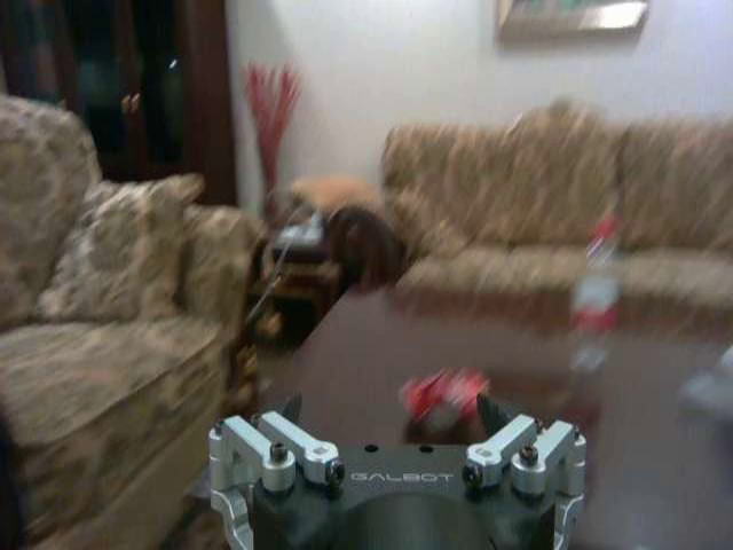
in the picture how much farther away the point at (212, 257) is than the wrapper at (444, 393)
Report lengths in m. No need to be exact. Answer: 0.7
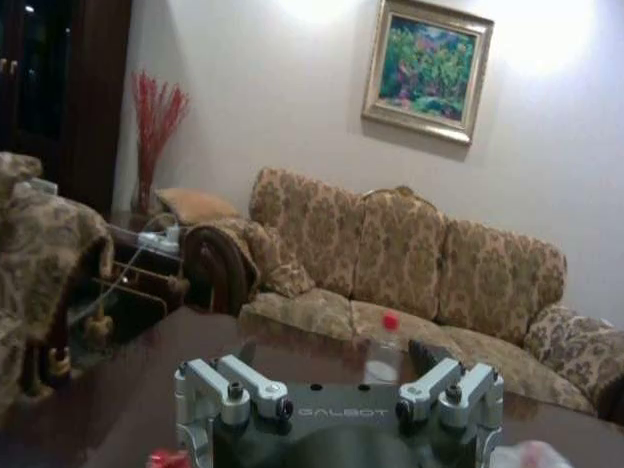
in the picture how much farther away the point at (534, 98) is than the point at (481, 327)
Report lengths in m. No need to be exact. Answer: 0.3
